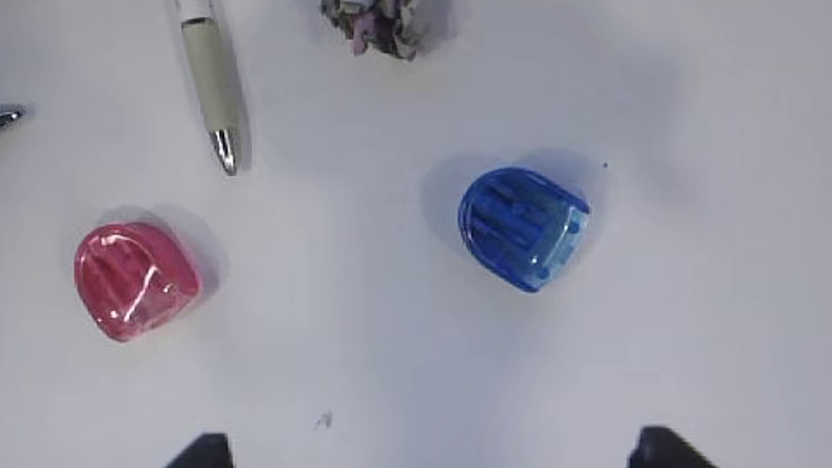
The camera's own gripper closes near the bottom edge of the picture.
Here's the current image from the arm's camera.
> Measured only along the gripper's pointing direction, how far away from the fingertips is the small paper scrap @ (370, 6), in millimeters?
189 mm more.
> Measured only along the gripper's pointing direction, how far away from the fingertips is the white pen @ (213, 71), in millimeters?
205 mm more.
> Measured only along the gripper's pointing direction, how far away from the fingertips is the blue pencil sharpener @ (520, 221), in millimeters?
162 mm more.
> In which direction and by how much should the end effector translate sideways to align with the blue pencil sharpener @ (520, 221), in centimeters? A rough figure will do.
For the blue pencil sharpener @ (520, 221): 3 cm to the right.
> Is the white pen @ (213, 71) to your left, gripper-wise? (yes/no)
Yes
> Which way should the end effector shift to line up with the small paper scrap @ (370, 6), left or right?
Going by the photo, left.
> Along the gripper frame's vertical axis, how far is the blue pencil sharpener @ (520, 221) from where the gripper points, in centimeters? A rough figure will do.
The gripper's vertical error to the blue pencil sharpener @ (520, 221), expressed in its own frame, is 3 cm down.
